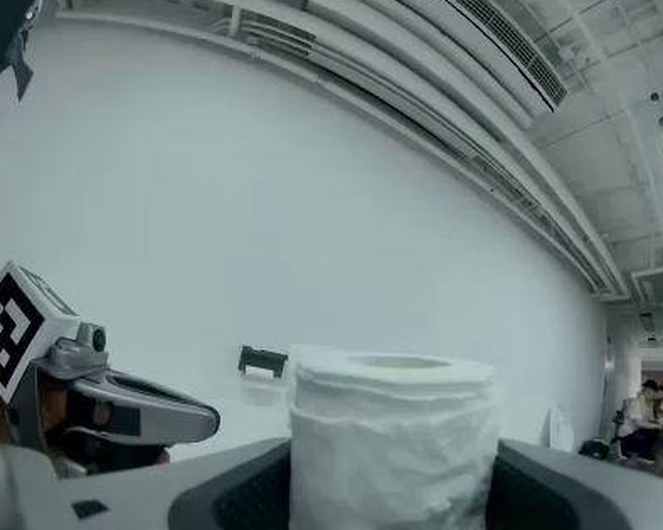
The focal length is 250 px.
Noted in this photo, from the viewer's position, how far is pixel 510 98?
1147 mm

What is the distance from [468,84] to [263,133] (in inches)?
42.49

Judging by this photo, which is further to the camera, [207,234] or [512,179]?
[512,179]

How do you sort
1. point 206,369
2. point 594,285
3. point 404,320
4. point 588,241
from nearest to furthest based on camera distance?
point 206,369 < point 404,320 < point 588,241 < point 594,285

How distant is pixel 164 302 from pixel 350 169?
1085mm

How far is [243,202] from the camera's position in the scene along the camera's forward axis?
114.3 cm

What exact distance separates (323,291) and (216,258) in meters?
0.477

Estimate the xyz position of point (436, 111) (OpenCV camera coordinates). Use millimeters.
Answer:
(603, -984, 1423)

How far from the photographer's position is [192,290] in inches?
38.68

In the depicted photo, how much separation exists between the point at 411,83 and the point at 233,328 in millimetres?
1474

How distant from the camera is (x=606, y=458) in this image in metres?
1.325

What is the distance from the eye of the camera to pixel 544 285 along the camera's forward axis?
1889 mm

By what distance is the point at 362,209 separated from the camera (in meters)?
1.345

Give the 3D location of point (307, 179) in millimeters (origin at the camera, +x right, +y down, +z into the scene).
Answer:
(-126, -424, 1278)

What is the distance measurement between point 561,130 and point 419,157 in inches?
43.85

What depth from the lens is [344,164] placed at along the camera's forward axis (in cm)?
137.9

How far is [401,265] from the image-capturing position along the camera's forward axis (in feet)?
4.403

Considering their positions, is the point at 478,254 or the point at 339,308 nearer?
the point at 339,308

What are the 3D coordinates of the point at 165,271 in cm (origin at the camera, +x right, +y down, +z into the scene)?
(-65.5, 0.7, 96.5)

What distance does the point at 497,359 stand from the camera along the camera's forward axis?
1.441 metres

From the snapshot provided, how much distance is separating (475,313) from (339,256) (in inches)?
38.93

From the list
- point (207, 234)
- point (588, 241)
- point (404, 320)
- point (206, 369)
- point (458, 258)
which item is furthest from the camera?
point (588, 241)

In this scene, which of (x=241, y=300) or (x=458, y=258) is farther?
(x=458, y=258)
